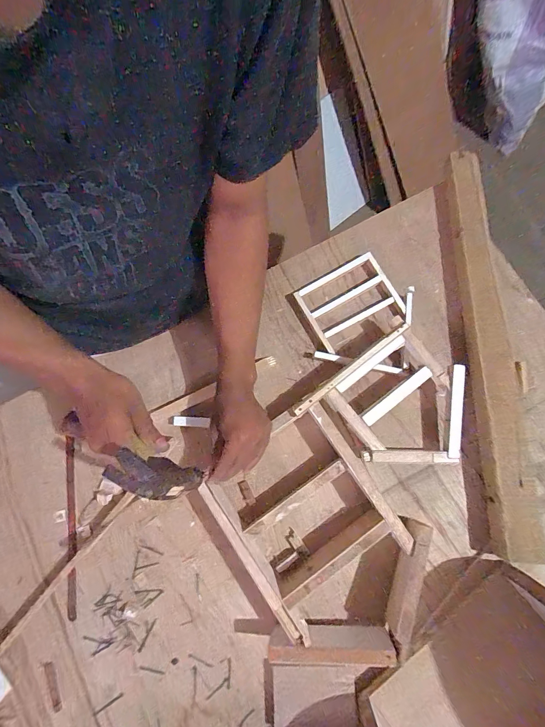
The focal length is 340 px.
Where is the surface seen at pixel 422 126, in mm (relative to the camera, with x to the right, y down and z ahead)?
(528, -833, 1198)

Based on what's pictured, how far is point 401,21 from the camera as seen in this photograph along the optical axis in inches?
44.96

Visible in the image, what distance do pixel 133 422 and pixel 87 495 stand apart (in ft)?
0.768

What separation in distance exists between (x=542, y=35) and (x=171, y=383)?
1571 millimetres

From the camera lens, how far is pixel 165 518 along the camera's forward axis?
1.797 ft

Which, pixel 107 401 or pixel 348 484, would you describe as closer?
pixel 107 401

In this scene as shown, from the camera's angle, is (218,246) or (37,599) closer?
(218,246)

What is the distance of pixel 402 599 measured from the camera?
1.524ft

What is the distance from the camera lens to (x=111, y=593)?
531 mm

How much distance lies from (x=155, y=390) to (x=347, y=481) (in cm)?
35.9

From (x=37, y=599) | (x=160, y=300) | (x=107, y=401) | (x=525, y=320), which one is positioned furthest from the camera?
(x=525, y=320)

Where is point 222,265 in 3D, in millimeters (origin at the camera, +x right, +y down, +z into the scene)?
(-65, -128, 445)

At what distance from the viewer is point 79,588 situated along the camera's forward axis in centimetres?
53.6

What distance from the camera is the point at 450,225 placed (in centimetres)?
60.5

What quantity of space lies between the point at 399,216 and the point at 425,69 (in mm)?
927

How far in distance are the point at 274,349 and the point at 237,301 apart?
15.1cm

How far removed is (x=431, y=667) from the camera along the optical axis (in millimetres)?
474

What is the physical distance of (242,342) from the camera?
0.479 meters

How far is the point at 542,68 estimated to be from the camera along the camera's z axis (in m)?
1.141

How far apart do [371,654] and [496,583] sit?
0.212m

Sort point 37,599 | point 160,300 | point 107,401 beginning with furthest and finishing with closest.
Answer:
1. point 37,599
2. point 160,300
3. point 107,401

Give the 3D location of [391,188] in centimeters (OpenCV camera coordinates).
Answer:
(44.4, -65.1, 126.9)
